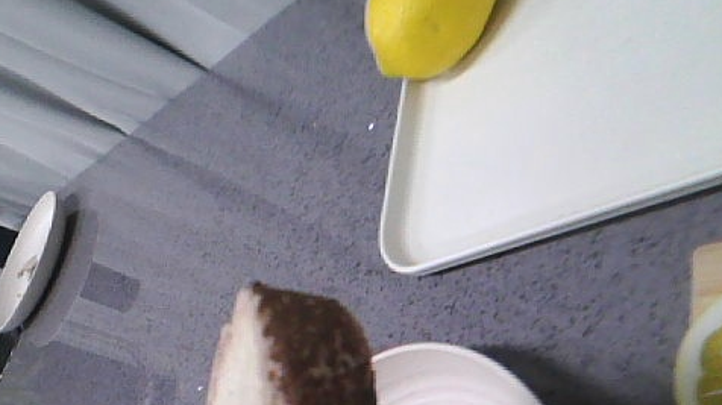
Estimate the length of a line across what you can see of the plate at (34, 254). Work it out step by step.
Real size ≈ 19.8 cm
Opposite edges: (1, 331), (57, 200)
Apparent size = √((57 − 1)² + (331 − 200)²) = 142 px
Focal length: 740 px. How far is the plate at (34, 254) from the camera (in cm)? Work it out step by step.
Distance from the camera = focal length × real size / apparent size = 740 × 19.8 / 142 = 103.2 cm
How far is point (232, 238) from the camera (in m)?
0.55
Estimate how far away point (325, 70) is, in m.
0.54
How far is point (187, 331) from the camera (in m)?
0.55
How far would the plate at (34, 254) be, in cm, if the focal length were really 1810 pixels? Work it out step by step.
Distance from the camera = focal length × real size / apparent size = 1810 × 19.8 / 142 = 252.4 cm
